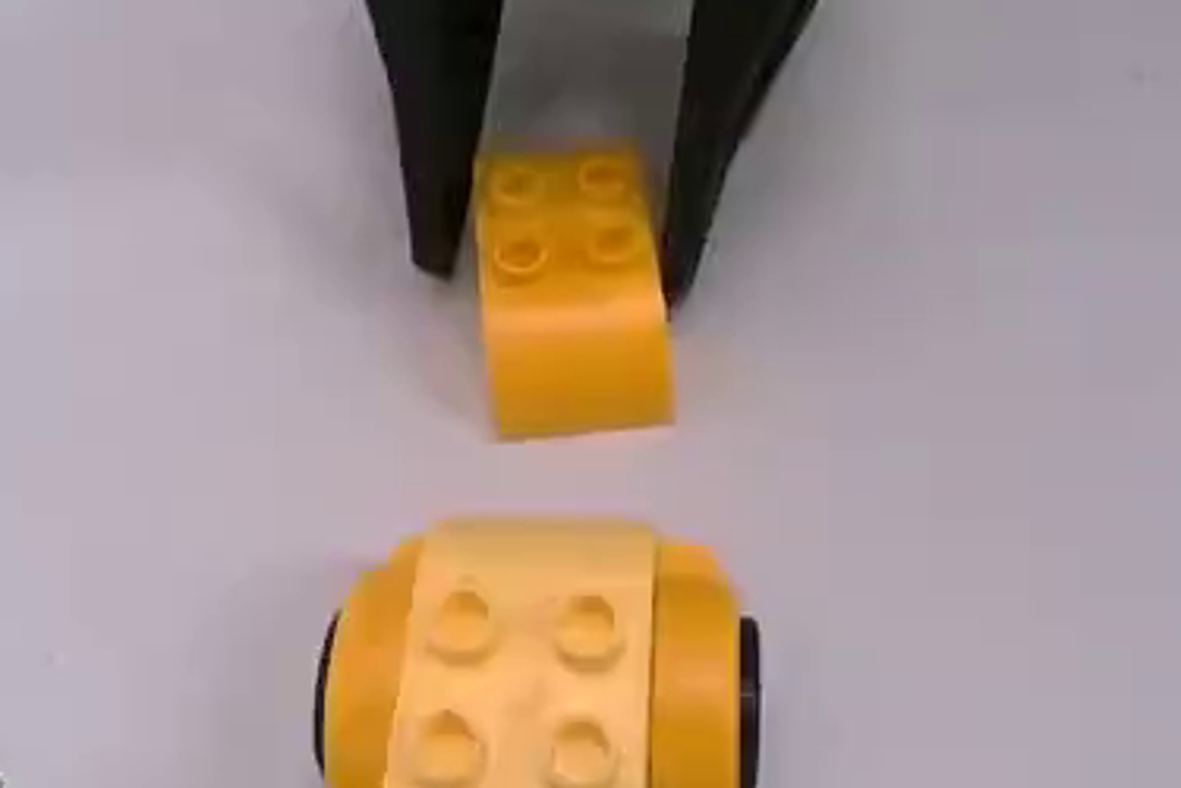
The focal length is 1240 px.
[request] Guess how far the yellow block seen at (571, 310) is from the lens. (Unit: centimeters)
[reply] 21.3cm
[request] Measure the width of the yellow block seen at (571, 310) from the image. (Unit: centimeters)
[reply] 3.1cm
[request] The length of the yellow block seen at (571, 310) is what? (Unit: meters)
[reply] 0.052m
